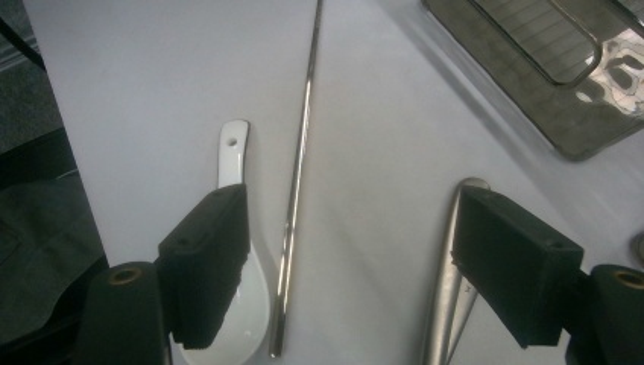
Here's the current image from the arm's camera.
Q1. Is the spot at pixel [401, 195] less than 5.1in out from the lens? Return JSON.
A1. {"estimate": false}

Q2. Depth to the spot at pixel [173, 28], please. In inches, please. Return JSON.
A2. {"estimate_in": 9.1}

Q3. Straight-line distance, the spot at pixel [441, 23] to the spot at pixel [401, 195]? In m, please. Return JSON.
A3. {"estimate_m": 0.125}

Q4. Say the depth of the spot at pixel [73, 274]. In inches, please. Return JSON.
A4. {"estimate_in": 8.8}

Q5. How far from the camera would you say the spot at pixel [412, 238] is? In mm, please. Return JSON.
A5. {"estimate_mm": 177}

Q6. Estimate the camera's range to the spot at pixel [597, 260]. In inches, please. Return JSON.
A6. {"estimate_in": 6.7}

